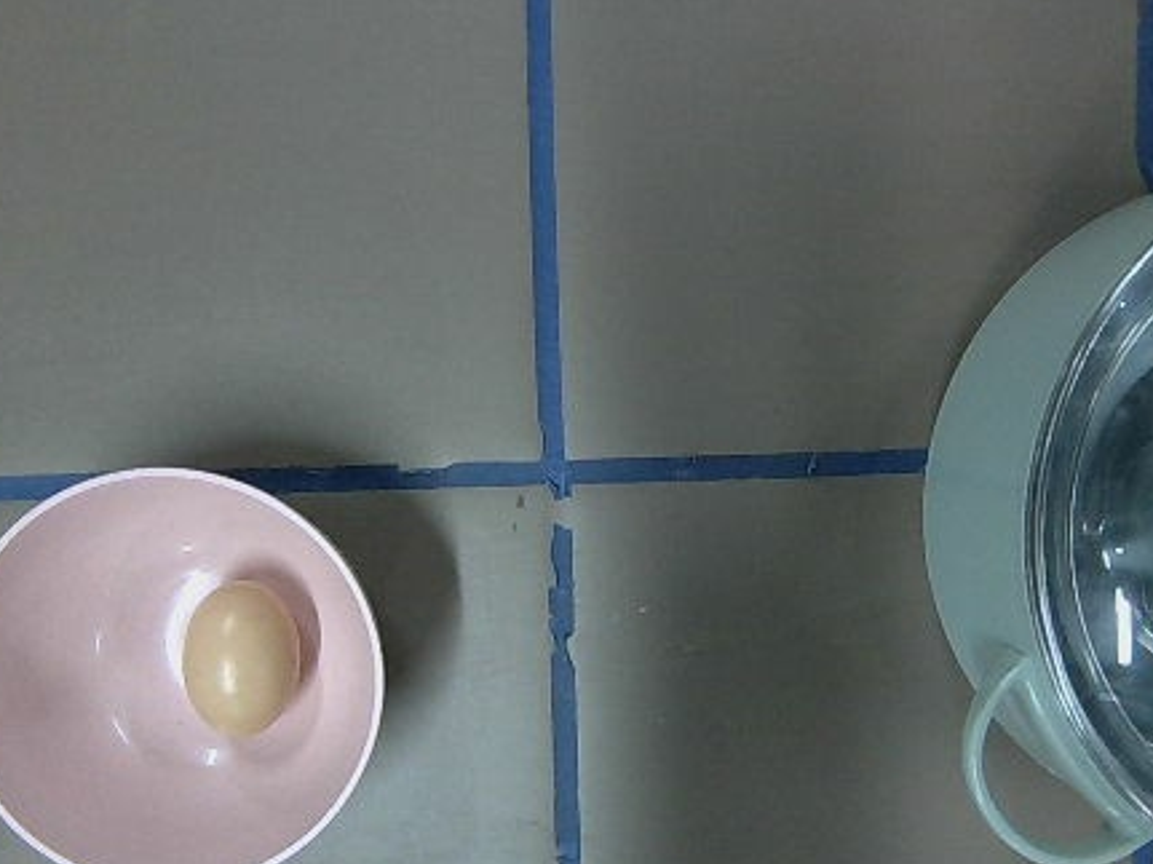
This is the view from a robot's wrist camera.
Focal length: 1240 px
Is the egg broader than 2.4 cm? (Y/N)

Y

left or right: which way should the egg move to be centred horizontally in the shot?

right

